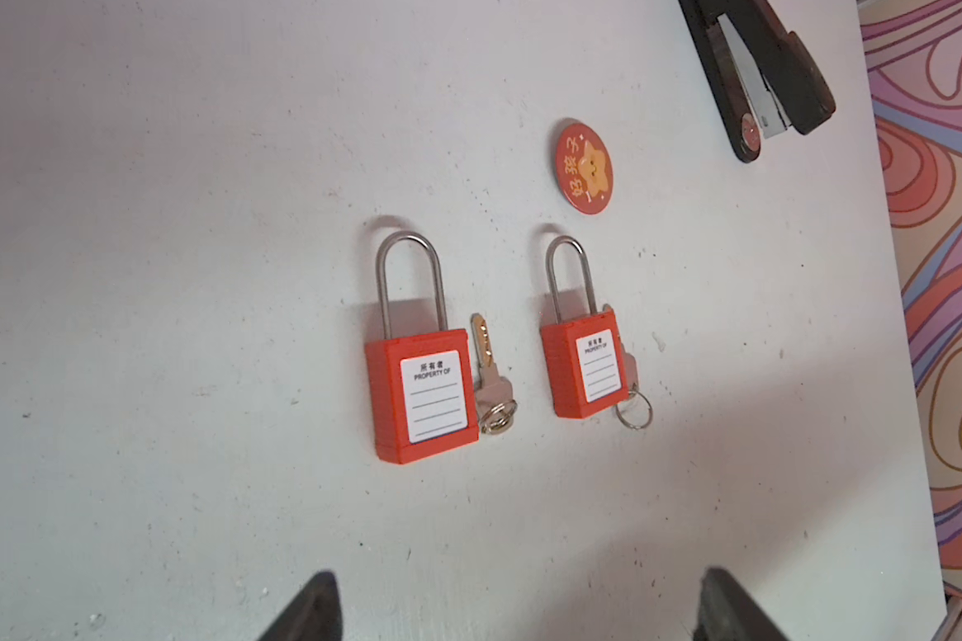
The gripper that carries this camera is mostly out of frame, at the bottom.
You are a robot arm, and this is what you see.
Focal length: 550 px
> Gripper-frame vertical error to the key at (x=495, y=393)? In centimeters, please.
Down by 7.1 cm
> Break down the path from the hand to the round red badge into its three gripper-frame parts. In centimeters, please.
Right by 4.1 cm; up by 0.4 cm; forward by 25.0 cm
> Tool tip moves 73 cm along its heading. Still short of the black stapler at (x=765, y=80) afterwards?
No
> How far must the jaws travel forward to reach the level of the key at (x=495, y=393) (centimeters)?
15.5 cm
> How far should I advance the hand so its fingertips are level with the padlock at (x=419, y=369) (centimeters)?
12.3 cm
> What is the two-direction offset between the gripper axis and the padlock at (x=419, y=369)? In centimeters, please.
Left by 3.8 cm; down by 3.7 cm
